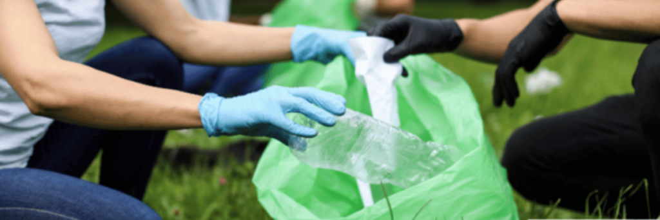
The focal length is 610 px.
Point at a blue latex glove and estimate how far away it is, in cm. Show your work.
Location: (270, 112)
Edges: (201, 117), (345, 107)
Size in the image = √((345 − 201)² + (117 − 107)²) = 144 px
Real size ≈ 17.0 cm
Distance from the camera = focal length × real size / size in the image = 610 × 17.0 / 144 = 72.0 cm
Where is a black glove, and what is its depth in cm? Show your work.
Location: (418, 35)
Edges: (369, 35), (462, 34)
Size in the image = √((462 − 369)² + (35 − 34)²) = 93 px
Real size ≈ 13.8 cm
Distance from the camera = focal length × real size / size in the image = 610 × 13.8 / 93 = 90.5 cm
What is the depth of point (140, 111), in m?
0.696
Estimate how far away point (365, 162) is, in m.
0.814
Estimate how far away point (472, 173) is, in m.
0.748
